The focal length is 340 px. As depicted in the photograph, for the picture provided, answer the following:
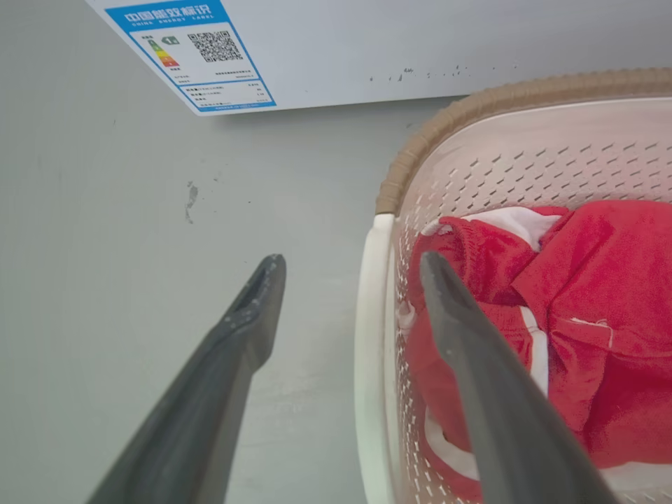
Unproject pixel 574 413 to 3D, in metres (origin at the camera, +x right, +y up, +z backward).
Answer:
(0.150, -0.102, -0.204)

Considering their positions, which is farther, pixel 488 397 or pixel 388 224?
pixel 388 224

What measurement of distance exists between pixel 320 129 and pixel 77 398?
32.0 cm

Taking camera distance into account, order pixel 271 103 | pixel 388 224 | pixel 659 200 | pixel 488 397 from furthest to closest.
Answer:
1. pixel 271 103
2. pixel 659 200
3. pixel 388 224
4. pixel 488 397

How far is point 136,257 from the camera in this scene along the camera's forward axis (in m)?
0.334

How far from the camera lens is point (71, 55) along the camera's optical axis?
1.359ft

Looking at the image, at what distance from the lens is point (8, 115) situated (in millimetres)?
417

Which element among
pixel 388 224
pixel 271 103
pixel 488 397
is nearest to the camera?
pixel 488 397

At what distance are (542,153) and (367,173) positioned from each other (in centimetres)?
14.2

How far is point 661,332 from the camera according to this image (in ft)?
0.649

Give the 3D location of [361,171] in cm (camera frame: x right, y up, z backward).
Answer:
(2.2, 7.1, -29.9)

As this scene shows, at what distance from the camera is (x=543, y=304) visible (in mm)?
216

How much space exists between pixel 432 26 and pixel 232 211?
224 millimetres

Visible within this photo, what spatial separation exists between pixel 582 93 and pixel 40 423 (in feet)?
1.540

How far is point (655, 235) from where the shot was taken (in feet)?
0.678

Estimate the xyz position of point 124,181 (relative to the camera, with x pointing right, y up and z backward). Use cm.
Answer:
(-21.3, 7.1, -35.6)

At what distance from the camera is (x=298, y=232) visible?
30.3cm

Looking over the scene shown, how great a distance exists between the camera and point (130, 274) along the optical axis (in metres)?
0.330

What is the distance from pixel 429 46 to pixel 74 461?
437 mm

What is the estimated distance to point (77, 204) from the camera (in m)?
0.362

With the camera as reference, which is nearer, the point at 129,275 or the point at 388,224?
the point at 388,224

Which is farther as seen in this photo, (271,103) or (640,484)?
(271,103)

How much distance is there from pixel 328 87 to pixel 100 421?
33.9 centimetres
